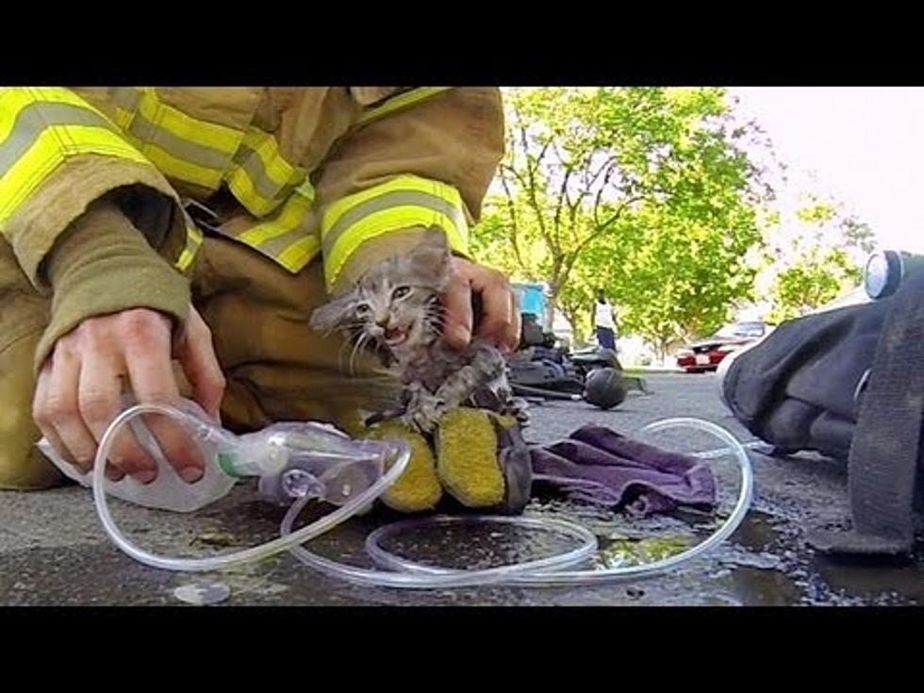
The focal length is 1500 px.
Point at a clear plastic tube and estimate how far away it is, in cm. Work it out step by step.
Pixel: (413, 569)
Endpoints: (97, 512), (729, 536)
Span in the image = sqrt((729 - 97)**2 + (536 - 512)**2) = 632 px
Actual span ~ 33.5 cm
Distance from the camera = focal length * actual span / span in the image = 1500 * 33.5 / 632 = 79.5 cm
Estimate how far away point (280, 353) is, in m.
1.178
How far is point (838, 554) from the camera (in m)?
0.791
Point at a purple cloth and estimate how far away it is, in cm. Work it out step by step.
Pixel: (622, 473)
Endpoints: (530, 456), (715, 490)
Span in the image = sqrt((715 - 530)**2 + (490 - 456)**2) = 188 px
Actual span ~ 12.4 cm
Distance from the camera = focal length * actual span / span in the image = 1500 * 12.4 / 188 = 98.9 cm
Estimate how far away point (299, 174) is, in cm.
112.7
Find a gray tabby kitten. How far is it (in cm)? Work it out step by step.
Pixel: (419, 335)
Endpoints: (368, 272), (520, 421)
Span in the image = sqrt((520 - 368)**2 + (421 - 272)**2) = 213 px
Actual span ~ 14.2 cm
Distance from the camera = focal length * actual span / span in the image = 1500 * 14.2 / 213 = 100.0 cm
